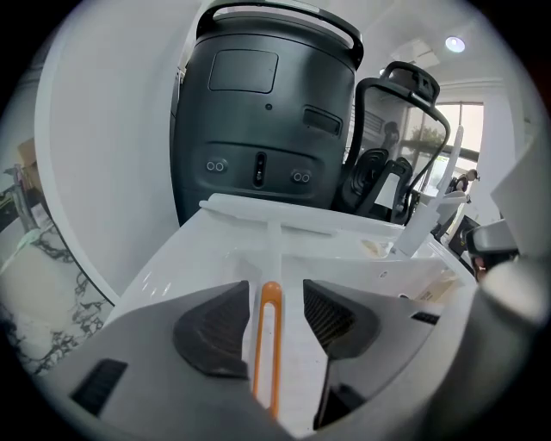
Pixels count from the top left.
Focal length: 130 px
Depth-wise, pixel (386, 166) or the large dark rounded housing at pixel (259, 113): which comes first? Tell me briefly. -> The large dark rounded housing at pixel (259, 113), it seems.
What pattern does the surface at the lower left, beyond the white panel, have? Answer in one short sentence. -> It has a marble-like pattern of dark veins on white.
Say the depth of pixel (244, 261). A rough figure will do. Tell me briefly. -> 6 in from the camera.
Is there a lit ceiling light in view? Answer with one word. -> Yes
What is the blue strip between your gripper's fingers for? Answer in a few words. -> The strip there is orange, not blue.
